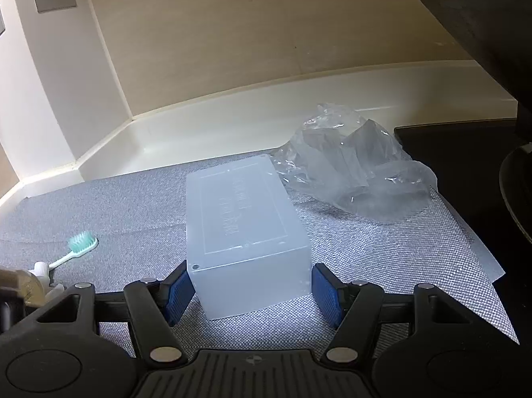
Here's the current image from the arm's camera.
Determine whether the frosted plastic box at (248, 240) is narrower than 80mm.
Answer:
Yep.
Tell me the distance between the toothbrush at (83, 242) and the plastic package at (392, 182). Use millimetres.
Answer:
253mm.
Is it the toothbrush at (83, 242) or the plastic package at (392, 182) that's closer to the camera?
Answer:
The plastic package.
